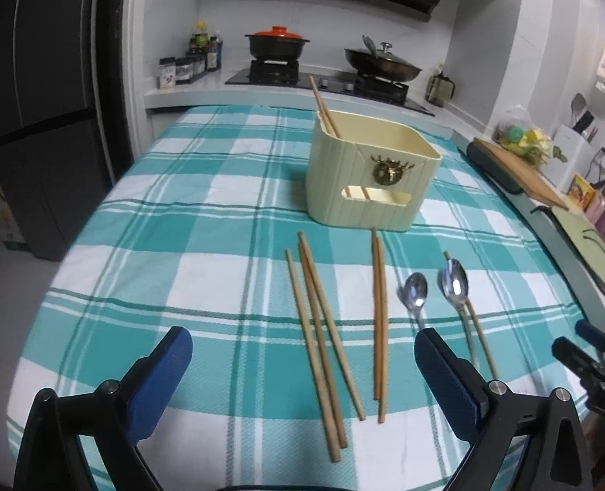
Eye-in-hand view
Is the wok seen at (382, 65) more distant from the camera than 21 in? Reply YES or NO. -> YES
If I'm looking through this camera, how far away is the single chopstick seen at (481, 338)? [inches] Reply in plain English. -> The single chopstick seen at (481, 338) lies at roughly 10.0 in from the camera.
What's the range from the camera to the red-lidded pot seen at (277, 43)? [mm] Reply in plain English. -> The distance between the lens and the red-lidded pot seen at (277, 43) is 767 mm.
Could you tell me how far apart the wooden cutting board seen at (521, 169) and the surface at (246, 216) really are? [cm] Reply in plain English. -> Straight-line distance, the wooden cutting board seen at (521, 169) to the surface at (246, 216): 76.2 cm.
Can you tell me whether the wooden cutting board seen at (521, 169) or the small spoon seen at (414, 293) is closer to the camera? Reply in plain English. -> In the comparison between the wooden cutting board seen at (521, 169) and the small spoon seen at (414, 293), the closer to the camera is the small spoon.
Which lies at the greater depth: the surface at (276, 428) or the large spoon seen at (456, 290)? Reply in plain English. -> Measured from the camera, the farther of the surface at (276, 428) and the large spoon seen at (456, 290) is the large spoon seen at (456, 290).
